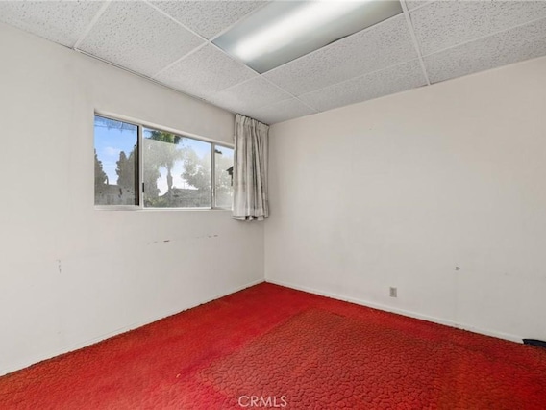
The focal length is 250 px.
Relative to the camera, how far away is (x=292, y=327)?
2.55 meters

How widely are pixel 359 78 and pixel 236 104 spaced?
1.50 metres

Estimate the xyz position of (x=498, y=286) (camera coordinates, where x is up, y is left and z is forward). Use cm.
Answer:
(-76, -211, 239)

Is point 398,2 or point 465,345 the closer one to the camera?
point 398,2

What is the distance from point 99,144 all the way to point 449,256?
3.64 meters

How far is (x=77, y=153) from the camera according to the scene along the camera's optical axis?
213 centimetres

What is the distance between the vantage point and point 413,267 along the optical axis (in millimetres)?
2818

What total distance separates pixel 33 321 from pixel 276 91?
9.98 feet

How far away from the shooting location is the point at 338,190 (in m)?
3.36

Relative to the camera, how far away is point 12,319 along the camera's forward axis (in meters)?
1.80

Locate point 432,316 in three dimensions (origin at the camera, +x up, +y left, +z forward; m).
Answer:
(-1.18, -1.69, 2.70)

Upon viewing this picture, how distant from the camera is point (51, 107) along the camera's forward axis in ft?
6.54

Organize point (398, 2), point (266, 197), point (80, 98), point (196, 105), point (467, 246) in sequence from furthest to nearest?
point (266, 197) → point (196, 105) → point (467, 246) → point (80, 98) → point (398, 2)

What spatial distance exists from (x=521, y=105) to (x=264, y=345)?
10.3 feet

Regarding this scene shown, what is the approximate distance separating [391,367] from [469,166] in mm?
2000

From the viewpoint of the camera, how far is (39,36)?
75.5 inches

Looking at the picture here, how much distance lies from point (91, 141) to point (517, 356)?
13.2ft

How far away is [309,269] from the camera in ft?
11.9

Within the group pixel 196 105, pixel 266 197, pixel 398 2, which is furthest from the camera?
pixel 266 197

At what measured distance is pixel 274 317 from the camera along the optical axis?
2786 millimetres

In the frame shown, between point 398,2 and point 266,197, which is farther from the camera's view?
point 266,197

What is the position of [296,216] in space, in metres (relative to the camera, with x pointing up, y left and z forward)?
(-0.17, -0.35, 3.76)

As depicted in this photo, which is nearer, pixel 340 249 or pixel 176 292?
pixel 176 292
